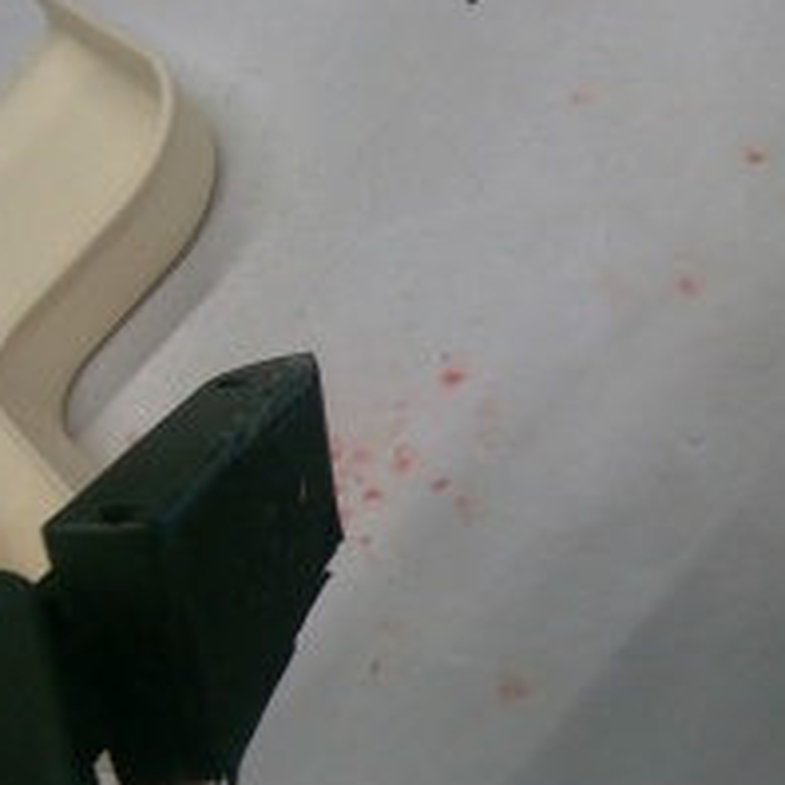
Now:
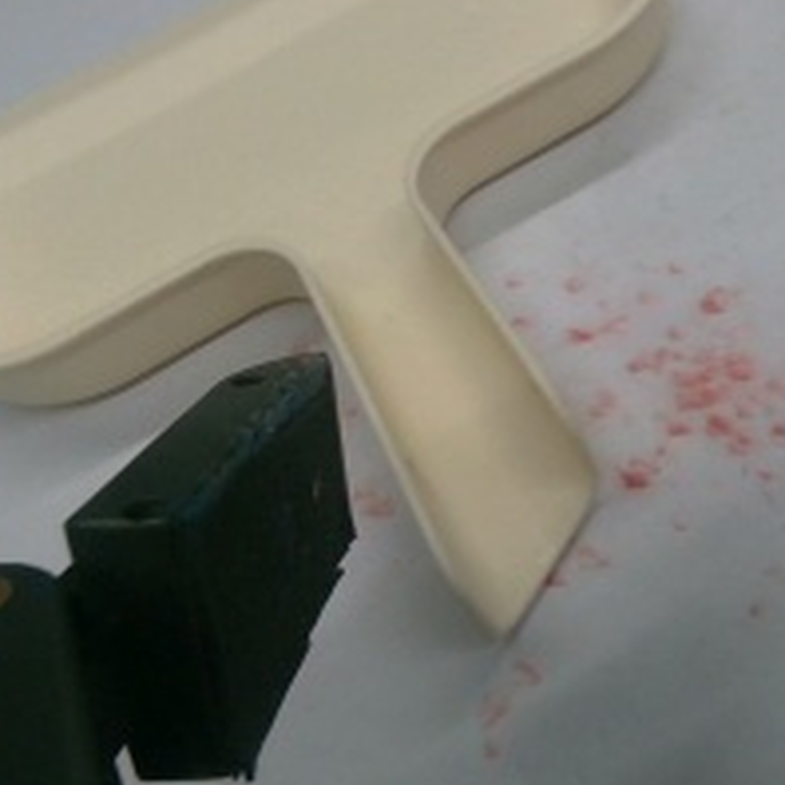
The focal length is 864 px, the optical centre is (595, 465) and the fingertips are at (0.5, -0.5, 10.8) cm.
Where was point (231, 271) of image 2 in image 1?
out of view
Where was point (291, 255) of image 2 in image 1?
out of view
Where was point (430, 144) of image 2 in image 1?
[0, 350]
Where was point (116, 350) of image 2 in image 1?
out of view
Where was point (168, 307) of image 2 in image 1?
out of view
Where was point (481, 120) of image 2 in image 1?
[45, 309]
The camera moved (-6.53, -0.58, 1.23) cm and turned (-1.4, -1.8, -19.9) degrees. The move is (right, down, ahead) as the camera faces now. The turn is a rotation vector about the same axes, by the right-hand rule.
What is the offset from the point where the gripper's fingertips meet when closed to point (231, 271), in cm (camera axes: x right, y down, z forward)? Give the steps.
Match in image 1: out of view, so can't triangulate
Depth by eye ≈ 15.8 cm
Right of the camera = (x − centre x) × depth / focal length = (231 − 595) × 15.8 / 864 = -6.7 cm
Down from the camera = (y − centre y) × depth / focal length = (271 − 465) × 15.8 / 864 = -3.5 cm
From the fingertips = (right, down, depth) − fingertips = (-6.7, -3.5, 15.8) − (0.5, -0.5, 10.8) = (-7.2, -3.0, 5.0) cm
Is that point where the fingertips would close? no
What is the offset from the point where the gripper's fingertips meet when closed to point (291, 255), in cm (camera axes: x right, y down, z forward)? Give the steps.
Match in image 1: out of view, so can't triangulate
Depth by eye ≈ 15.0 cm
Right of the camera = (x − centre x) × depth / focal length = (291 − 595) × 15.0 / 864 = -5.3 cm
Down from the camera = (y − centre y) × depth / focal length = (255 − 465) × 15.0 / 864 = -3.6 cm
From the fingertips = (right, down, depth) − fingertips = (-5.3, -3.6, 15.0) − (0.5, -0.5, 10.8) = (-5.8, -3.1, 4.2) cm
Is that point where the fingertips would close? no
